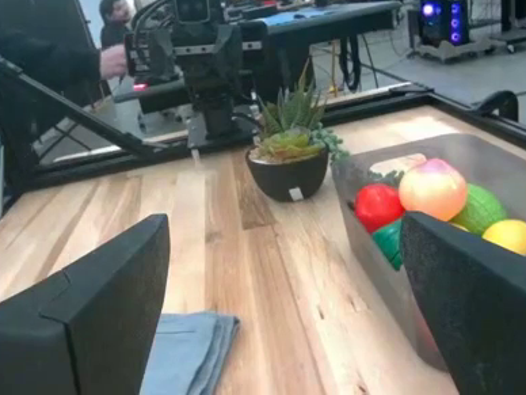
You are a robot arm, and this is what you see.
**Question:** Looking at the image, is the light green fruit @ <481, 212> situated on the gripper's left or right?
**Answer:** right

**Question:** Would the gripper still be short of the light green fruit @ <481, 212> after advancing 5.6 inches in the direction it points? True or false?
**Answer:** True

